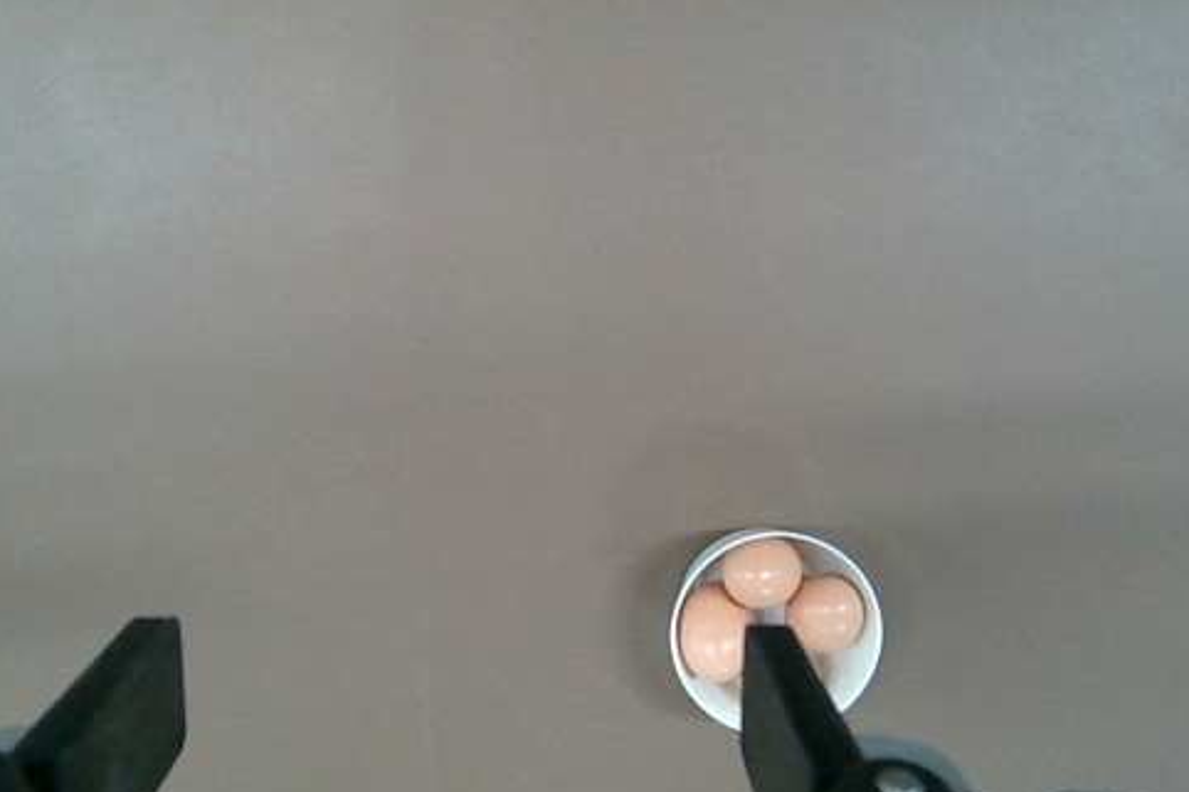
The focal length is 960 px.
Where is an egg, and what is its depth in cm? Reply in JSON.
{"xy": [711, 627], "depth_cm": 53.0}
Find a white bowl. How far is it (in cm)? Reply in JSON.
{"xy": [849, 669], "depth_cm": 53.7}
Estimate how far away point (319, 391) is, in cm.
57.0
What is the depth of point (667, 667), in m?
0.578
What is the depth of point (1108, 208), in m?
0.553
